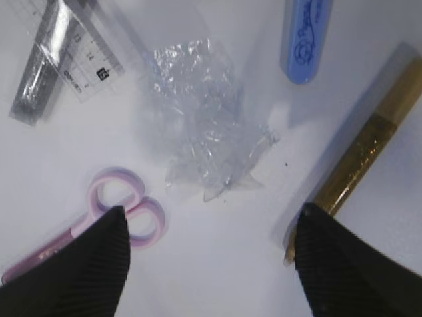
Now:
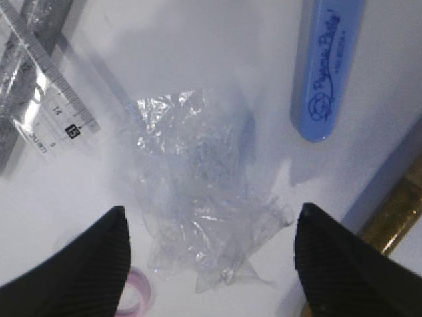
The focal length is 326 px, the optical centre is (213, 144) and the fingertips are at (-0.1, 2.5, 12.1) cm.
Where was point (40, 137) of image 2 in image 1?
[76, 79]
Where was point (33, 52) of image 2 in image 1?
[70, 6]
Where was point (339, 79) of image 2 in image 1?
[319, 28]
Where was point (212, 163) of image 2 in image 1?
[215, 101]
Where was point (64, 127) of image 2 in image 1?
[95, 70]
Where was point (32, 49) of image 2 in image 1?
[69, 3]
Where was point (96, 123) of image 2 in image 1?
[121, 67]
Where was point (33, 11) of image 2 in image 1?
out of view
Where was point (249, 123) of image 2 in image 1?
[245, 67]
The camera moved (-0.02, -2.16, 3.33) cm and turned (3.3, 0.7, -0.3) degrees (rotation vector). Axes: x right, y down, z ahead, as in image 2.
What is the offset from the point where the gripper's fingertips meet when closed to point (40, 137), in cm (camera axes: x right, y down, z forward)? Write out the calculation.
Same point in image 1: (76, 79)
Lens distortion: small
Corrected for the turn = (76, 79) rotated by (-3.3, -0.7, 0.3) degrees = (73, 97)
Parallax in y = 97 − 137 = -40 px
Pixels from centre = 97 − 144 = -47 px
Depth = (focal length × move down − pixels from centre × move ahead) / parallax = (326 × (-2.16) − (-47) × 3.33) / (-40) = (-704.16 − (-156.51)) / (-40) = -547.65 / (-40) = 13.7 cm
Right of the camera = (x − centre x) × depth / focal length = (40 − 213) × 13.7 / 326 = -7.3 cm
Down from the camera = (y − centre y) × depth / focal length = (137 − 144) × 13.7 / 326 = -0.3 cm
From the fingertips = (right, down, depth) − fingertips = (-7.3, -0.3, 13.7) − (-0.1, 2.5, 12.1) = (-7.2, -2.8, 1.6) cm
Between the fingers? no
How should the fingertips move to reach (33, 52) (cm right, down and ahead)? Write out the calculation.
Same point in image 1: (70, 6)
Lens distortion: small
Corrected for the turn = (70, 6) rotated by (-3.3, -0.7, 0.3) degrees = (69, 26)
Parallax in x = 69 − 33 = 36 px
Pixels from centre = 69 − 213 = -144 px
Depth = (focal length × move right − pixels from centre × move ahead) / parallax = (326 × (-0.02) − (-144) × 3.33) / 36 = (-6.52 − (-479.52)) / 36 = 473 / 36 = 13.1 cm
Right of the camera = (x − centre x) × depth / focal length = (33 − 213) × 13.1 / 326 = -7.2 cm
Down from the camera = (y − centre y) × depth / focal length = (52 − 144) × 13.1 / 326 = -3.7 cm
From the fingertips = (right, down, depth) − fingertips = (-7.2, -3.7, 13.1) − (-0.1, 2.5, 12.1) = (-7.1, -6.2, 1.0) cm
Between the fingers? no
